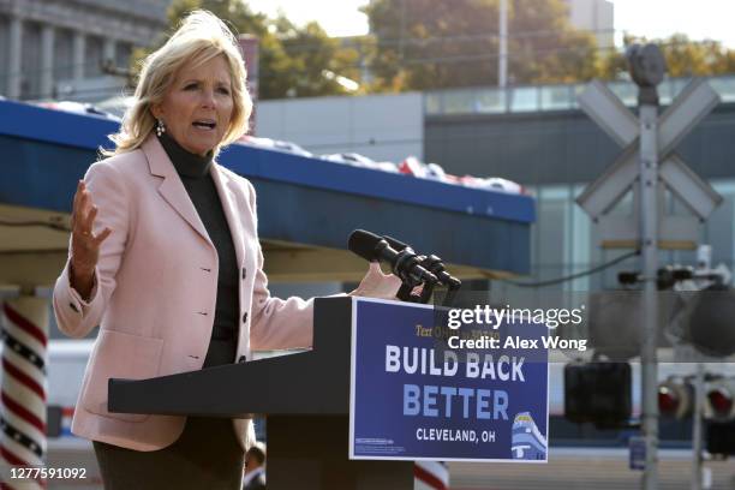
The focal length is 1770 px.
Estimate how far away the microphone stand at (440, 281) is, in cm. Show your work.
Edge pixels: (401, 284), (461, 284)
Actual size across the view: about 12.8 cm
Apparent size = 461 - 401 = 60 px
Distance from the camera = focal length * actual size / apparent size = 1770 * 12.8 / 60 = 377.6 cm
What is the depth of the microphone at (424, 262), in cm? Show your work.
Edge pixels: (384, 236), (460, 286)
Actual size across the view: about 19.7 cm
Apparent size = sqrt((460 - 384)^2 + (286 - 236)^2) = 91 px
Distance from the camera = focal length * actual size / apparent size = 1770 * 19.7 / 91 = 383.2 cm
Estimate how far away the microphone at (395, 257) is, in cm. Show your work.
Edge pixels: (351, 232), (436, 281)
Actual size across the view: about 21.7 cm
Apparent size = sqrt((436 - 351)^2 + (281 - 232)^2) = 98 px
Distance from the camera = focal length * actual size / apparent size = 1770 * 21.7 / 98 = 391.9 cm
